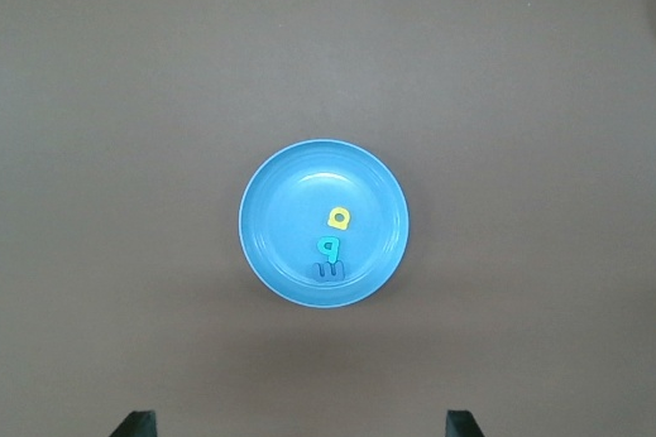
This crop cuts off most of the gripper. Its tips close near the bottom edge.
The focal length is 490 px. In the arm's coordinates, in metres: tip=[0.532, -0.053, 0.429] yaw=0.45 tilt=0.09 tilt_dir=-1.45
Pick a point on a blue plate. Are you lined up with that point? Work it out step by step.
Blue plate: pixel (322, 206)
Spot straight below the gripper: (335, 228)
Error right in the picture: about -0.014 m
Error up in the picture: about 0.026 m
Picture right, in the arm's axes = (cos(yaw), sin(yaw)) = (cos(0.45), sin(0.45)) = (0.900, 0.435)
Picture up, in the arm's axes = (-sin(yaw), cos(yaw)) = (-0.435, 0.900)
Move = error right * picture right + error up * picture up = -0.014 * (0.900, 0.435) + 0.026 * (-0.435, 0.900) = (-0.024, 0.017) m
Target = tip + move = (0.532, -0.053) + (-0.024, 0.017) = (0.508, -0.036) m
Length of the move = sqrt((-0.024)^2 + 0.017^2) = 0.029 m
Lined up (within 0.02 m)? 0.029 >= 0.02, so no
